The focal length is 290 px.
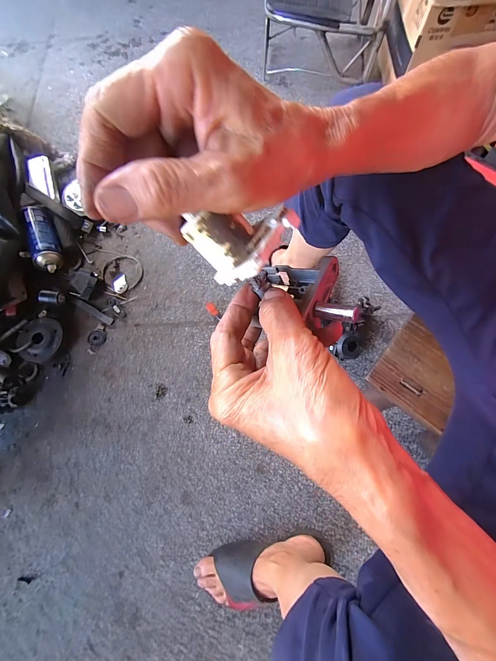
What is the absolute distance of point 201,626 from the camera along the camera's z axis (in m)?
0.514

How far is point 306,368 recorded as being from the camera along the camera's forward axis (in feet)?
0.443

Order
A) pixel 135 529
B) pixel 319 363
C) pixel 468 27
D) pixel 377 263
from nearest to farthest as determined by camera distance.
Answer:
1. pixel 319 363
2. pixel 377 263
3. pixel 135 529
4. pixel 468 27

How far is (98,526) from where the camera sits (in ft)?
1.872

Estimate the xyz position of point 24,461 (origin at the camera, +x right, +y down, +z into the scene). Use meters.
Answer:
(-0.474, 0.277, 0.618)

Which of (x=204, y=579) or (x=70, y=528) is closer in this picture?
(x=204, y=579)

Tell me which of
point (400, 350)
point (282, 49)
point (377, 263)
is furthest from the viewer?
point (282, 49)

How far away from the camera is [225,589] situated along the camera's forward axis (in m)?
0.488

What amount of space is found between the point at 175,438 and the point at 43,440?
28.8cm

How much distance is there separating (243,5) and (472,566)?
1633mm

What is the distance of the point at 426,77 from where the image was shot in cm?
19.5

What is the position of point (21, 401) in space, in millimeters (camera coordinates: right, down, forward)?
(-504, 157, 650)

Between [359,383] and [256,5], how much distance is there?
1.438m

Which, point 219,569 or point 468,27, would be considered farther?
point 468,27

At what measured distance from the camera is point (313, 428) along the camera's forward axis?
0.412 feet

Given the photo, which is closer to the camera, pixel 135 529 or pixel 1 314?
pixel 135 529

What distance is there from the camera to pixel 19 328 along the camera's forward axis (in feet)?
2.235

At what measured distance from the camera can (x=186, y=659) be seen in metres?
0.504

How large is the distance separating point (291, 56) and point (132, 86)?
127.3 cm

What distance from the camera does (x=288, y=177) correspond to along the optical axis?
0.141 m

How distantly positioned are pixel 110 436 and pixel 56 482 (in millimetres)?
137

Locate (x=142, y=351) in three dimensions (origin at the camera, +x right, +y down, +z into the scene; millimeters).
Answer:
(-243, 48, 675)

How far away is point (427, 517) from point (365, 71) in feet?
3.837
